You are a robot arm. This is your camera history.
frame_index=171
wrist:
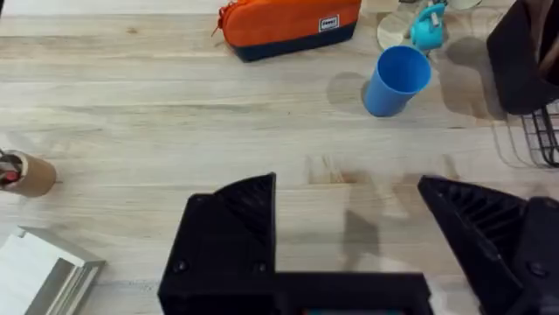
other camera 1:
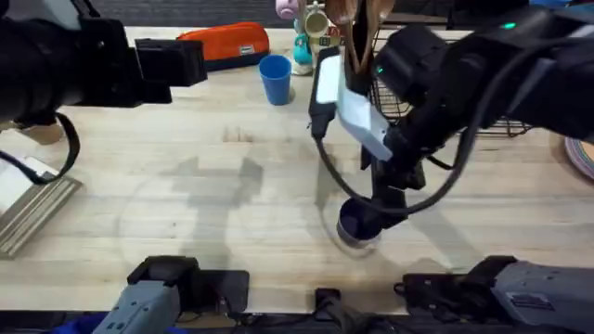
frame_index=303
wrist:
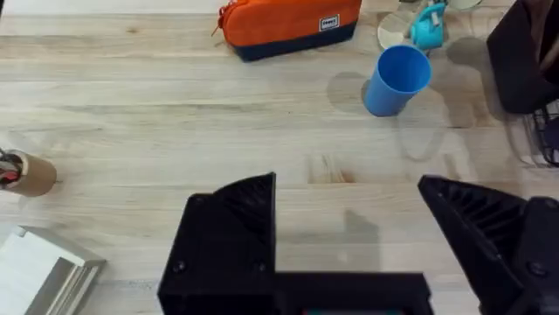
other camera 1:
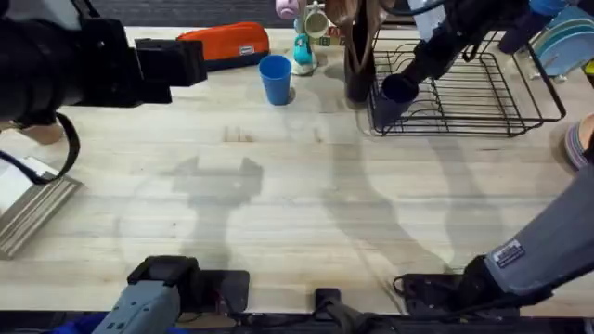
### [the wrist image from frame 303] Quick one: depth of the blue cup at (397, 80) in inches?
19.9in

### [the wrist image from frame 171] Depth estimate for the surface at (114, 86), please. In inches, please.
21.7in

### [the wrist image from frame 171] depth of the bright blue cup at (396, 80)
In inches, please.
19.9in

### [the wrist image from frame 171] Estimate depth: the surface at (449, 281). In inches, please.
18.1in

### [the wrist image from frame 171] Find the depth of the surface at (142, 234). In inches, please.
18.8in

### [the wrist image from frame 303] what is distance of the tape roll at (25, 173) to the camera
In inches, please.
18.0in

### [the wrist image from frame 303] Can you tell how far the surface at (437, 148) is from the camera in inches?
20.3in

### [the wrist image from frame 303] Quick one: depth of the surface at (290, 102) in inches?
21.2in

